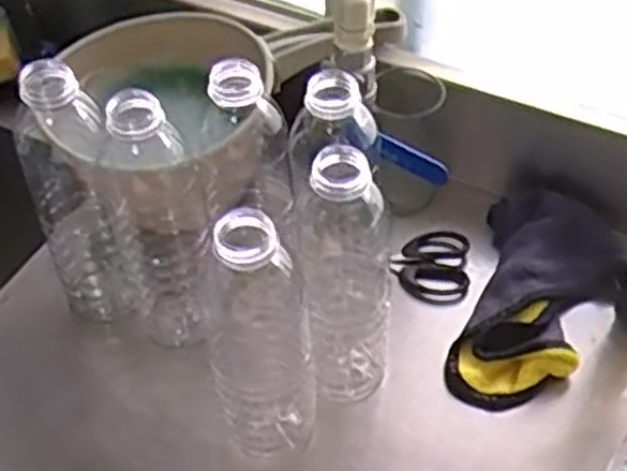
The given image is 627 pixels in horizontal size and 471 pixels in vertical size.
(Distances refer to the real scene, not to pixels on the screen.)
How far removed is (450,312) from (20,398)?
0.312 meters

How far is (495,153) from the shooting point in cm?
81.6

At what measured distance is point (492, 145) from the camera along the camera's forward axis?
2.659 feet

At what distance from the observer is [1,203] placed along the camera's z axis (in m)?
1.229

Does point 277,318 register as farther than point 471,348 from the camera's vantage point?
No

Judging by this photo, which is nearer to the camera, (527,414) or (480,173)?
(527,414)

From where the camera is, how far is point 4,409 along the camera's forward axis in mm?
586

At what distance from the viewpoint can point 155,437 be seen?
1.866ft

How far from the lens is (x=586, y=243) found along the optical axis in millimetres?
633

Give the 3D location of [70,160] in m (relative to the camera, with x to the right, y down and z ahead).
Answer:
(-0.160, -0.050, 0.569)

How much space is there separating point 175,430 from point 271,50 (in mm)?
295

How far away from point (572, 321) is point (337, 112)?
27.1 cm

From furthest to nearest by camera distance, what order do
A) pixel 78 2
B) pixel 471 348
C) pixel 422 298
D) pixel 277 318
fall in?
1. pixel 78 2
2. pixel 422 298
3. pixel 471 348
4. pixel 277 318

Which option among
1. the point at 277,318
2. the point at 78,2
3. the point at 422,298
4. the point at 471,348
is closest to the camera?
the point at 277,318

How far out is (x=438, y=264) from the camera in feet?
2.182

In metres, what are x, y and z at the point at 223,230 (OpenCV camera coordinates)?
(-0.046, -0.003, 0.435)

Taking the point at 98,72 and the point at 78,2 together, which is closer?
the point at 98,72

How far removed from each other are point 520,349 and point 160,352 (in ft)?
0.874

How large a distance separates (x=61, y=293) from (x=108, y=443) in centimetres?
13.7

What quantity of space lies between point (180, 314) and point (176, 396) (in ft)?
0.205

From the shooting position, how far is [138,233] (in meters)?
0.597

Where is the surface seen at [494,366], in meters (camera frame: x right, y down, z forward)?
(0.128, 0.093, 0.591)

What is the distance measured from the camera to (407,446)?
22.54 inches
